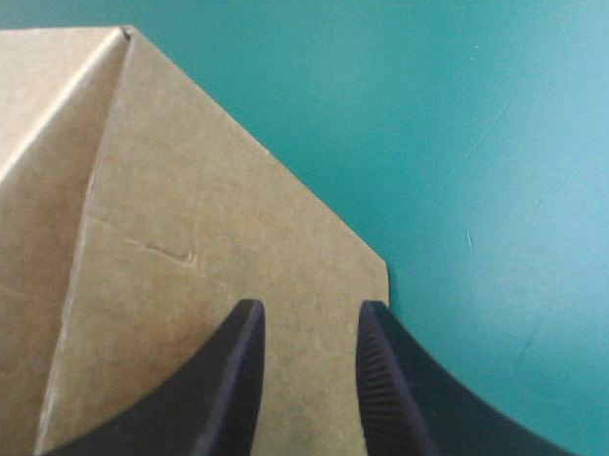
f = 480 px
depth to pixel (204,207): 12.9 cm
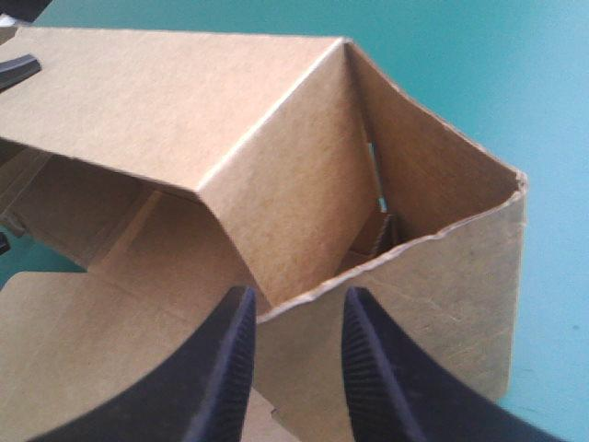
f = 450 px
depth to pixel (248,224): 16.8 cm
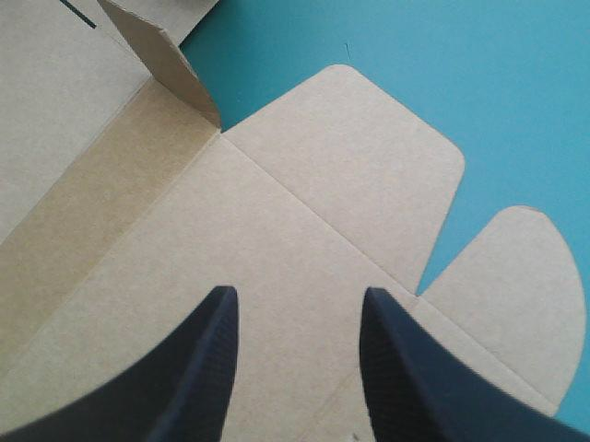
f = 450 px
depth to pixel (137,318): 33.4 cm
